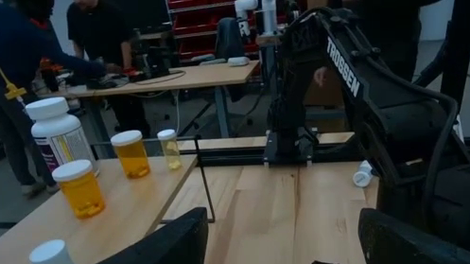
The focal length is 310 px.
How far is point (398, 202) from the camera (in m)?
0.276
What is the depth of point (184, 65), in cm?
315.7
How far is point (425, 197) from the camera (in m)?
0.243
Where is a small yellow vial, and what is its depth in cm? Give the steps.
Position in the image: (73, 174)
Opposite edges: (69, 162), (87, 217)
Apparent span = sqrt((87 - 69)^2 + (217 - 162)^2) = 58 px
Real span ≈ 7.5 cm
Distance from the camera = focal length * real span / apparent span = 310 * 7.5 / 58 = 40.1 cm
